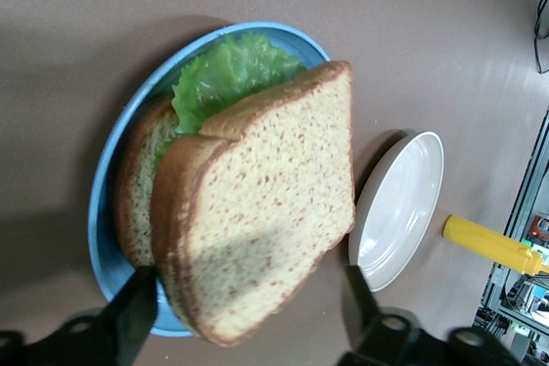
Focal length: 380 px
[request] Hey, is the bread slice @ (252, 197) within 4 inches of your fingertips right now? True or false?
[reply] True.
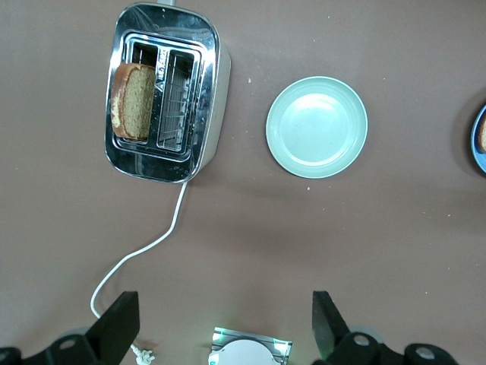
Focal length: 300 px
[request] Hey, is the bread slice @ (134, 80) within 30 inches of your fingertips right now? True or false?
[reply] True.
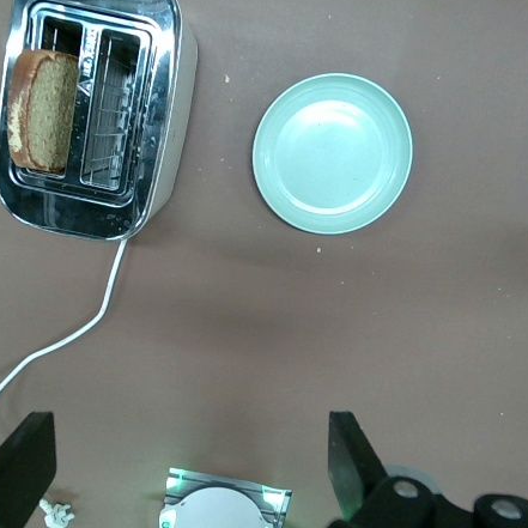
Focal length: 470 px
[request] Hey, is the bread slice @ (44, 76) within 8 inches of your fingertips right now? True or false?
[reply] False.
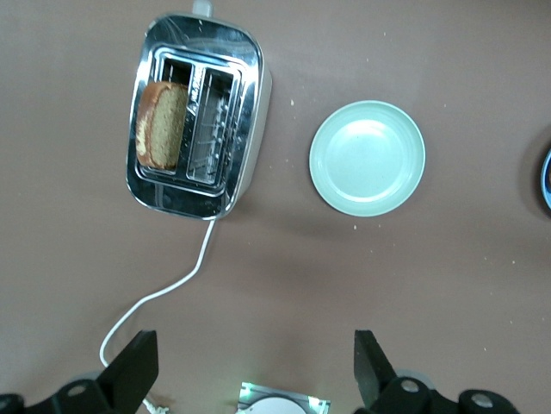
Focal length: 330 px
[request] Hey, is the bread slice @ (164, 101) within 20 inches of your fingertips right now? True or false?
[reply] True.
